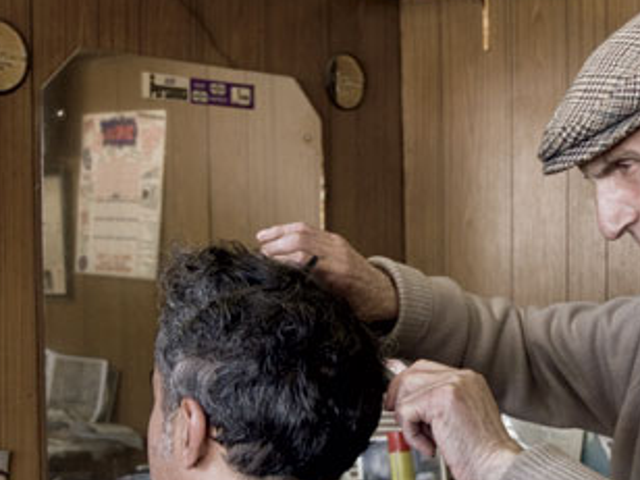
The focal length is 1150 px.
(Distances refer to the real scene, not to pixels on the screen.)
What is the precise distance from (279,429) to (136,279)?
1.66m

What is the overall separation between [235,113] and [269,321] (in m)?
1.95

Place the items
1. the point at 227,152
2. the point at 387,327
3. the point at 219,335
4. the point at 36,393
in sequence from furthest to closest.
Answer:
the point at 227,152, the point at 36,393, the point at 387,327, the point at 219,335

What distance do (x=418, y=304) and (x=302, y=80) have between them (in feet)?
5.82

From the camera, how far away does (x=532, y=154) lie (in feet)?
11.8

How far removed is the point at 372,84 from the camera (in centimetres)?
374

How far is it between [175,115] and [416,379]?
5.92 ft

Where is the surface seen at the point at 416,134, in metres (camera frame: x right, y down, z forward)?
(0.32, -0.35, 3.84)

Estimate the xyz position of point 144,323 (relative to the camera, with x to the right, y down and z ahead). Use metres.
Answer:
(-0.45, 0.21, 2.94)

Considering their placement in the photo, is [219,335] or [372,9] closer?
[219,335]

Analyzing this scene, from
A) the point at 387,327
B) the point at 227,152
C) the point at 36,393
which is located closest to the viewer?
the point at 387,327

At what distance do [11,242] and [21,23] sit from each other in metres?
0.51

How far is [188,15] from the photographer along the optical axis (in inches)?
122

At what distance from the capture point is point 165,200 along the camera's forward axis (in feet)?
9.89

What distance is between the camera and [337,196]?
3580mm

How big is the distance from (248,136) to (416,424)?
199cm

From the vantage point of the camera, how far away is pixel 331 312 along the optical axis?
140cm

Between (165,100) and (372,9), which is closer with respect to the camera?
(165,100)

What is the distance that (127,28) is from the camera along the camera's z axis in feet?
9.66

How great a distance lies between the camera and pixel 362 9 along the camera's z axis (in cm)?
370

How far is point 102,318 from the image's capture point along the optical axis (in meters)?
2.83

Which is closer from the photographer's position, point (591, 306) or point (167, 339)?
point (167, 339)

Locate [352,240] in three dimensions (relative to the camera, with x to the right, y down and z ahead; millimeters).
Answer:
(102, 1, 3649)
